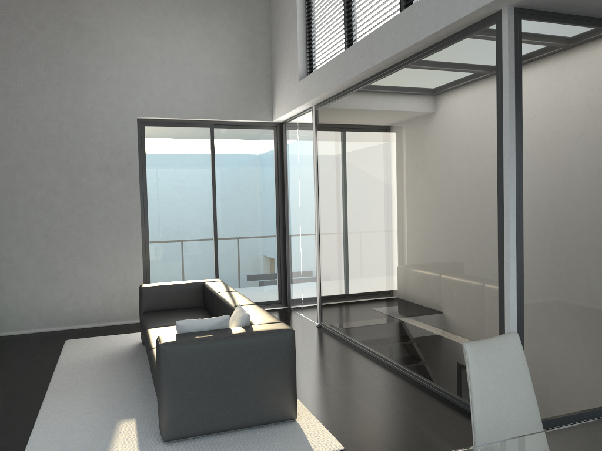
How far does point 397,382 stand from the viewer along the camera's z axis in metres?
4.36

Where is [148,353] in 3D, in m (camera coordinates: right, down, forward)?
(-1.26, 1.06, 4.31)

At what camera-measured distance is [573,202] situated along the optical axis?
135 inches

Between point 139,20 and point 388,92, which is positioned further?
point 139,20

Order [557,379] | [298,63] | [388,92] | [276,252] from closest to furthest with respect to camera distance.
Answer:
[557,379] < [388,92] < [298,63] < [276,252]

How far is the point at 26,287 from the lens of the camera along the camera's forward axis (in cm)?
644

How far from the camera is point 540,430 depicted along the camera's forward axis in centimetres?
211

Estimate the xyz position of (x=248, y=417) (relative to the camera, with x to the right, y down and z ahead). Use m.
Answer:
(-0.35, 1.28, 3.48)

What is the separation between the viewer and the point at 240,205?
744 centimetres

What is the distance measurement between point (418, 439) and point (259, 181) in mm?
4855

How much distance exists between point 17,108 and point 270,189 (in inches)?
132

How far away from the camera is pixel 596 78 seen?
3472 millimetres

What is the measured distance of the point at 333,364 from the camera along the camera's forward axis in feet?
16.1

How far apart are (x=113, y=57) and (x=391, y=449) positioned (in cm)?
579

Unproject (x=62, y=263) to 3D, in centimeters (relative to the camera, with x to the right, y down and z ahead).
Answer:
(-300, 49, 657)

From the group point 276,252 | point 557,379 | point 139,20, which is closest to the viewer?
point 557,379

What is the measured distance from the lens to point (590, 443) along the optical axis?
65.2 inches

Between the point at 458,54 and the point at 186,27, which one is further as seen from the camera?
the point at 186,27

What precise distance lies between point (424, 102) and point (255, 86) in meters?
3.75

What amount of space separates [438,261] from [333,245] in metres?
2.05

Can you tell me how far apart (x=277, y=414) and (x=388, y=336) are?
1.60m

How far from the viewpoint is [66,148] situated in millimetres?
6543

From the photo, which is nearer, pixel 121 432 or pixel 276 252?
pixel 121 432
